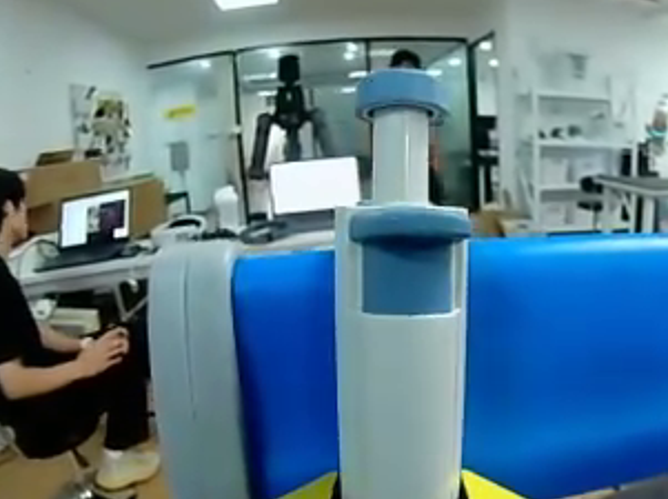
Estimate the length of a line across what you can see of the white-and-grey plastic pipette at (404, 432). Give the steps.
Real size ≈ 2.4 cm
Edges: (340, 432), (462, 432)
Apparent size = 462 - 340 = 122 px
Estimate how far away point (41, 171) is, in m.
2.292
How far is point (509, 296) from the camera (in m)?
0.107
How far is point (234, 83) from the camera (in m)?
5.016
